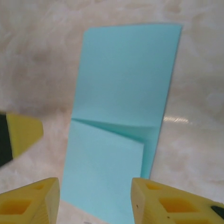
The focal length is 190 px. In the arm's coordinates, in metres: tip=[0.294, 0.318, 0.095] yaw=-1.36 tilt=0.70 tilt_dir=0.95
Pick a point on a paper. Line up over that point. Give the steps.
Paper: at (125, 90)
Going straight down, the gripper lands at: (141, 158)
Offset right in the picture ≈ -0.014 m
Offset up in the picture ≈ 0.062 m
Picture right, in the arm's axes = (cos(yaw), sin(yaw)) = (cos(-1.36), sin(-1.36)) = (0.209, -0.978)
Picture up, in the arm's axes = (-sin(yaw), cos(yaw)) = (0.978, 0.209)
Move = offset right × picture right + offset up × picture up = -0.014 × (0.209, -0.978) + 0.062 × (0.978, 0.209) = (0.058, 0.027) m
New position = tip + move = (0.294, 0.318) + (0.058, 0.027) = (0.352, 0.345) m
Length of the move = √(0.058² + 0.027²) = 0.064 m
Lined up already (within 0.02 m)? 0.064 ≥ 0.02, so no
